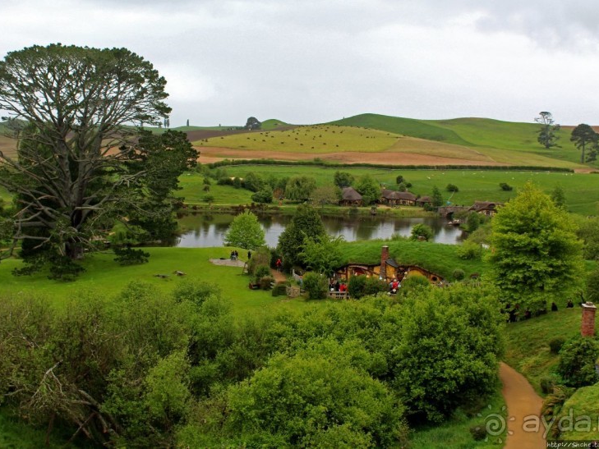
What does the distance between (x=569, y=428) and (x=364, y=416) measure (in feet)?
21.3

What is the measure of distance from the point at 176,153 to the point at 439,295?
28458 millimetres

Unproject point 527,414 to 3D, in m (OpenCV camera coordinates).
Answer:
(8.76, 7.28, 20.96)

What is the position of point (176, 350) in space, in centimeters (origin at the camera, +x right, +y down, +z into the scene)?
(-503, 514, 2240)

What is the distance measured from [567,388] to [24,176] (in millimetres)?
39442

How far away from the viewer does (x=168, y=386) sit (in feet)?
64.1

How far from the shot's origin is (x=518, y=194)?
115 ft

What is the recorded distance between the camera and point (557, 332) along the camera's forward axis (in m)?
28.2

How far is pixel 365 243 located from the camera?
161 ft

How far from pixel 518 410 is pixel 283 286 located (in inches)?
793

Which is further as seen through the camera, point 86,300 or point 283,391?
point 86,300

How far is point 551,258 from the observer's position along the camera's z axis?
31.7 metres

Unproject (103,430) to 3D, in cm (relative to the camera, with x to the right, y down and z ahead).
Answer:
(-767, 809, 2152)

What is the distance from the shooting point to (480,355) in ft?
75.8

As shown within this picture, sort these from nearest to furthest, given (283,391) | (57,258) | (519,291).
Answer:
(283,391) → (519,291) → (57,258)

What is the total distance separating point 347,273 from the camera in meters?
45.0

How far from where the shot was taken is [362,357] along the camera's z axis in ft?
73.1

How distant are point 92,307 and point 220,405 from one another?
7.43 metres

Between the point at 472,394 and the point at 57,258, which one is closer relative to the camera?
the point at 472,394

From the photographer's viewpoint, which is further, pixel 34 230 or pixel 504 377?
pixel 34 230

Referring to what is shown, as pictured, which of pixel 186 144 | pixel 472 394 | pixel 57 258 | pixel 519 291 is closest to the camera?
pixel 472 394

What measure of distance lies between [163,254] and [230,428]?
32.8m

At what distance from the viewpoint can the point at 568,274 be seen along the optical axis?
1242 inches
